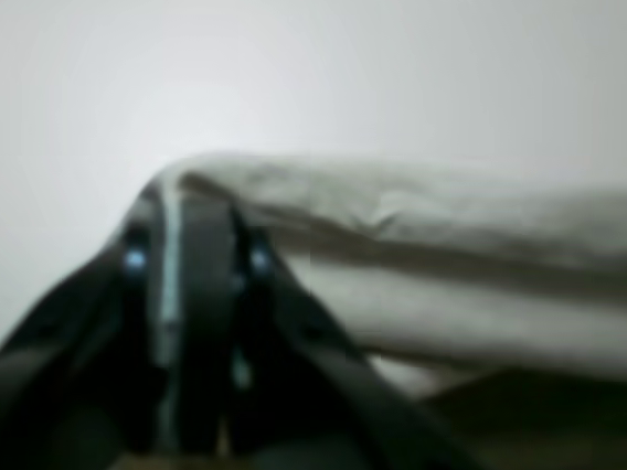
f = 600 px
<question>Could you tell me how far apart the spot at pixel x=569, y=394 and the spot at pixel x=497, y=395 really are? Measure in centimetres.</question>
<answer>2.2 centimetres</answer>
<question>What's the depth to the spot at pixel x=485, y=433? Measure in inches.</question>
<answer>8.4 inches</answer>
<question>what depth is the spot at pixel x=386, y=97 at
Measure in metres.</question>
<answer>0.282 metres</answer>
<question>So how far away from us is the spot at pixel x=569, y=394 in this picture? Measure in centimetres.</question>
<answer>21.6 centimetres</answer>
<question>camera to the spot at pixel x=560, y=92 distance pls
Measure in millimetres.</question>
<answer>294 millimetres</answer>
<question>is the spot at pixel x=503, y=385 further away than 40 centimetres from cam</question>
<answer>Nope</answer>
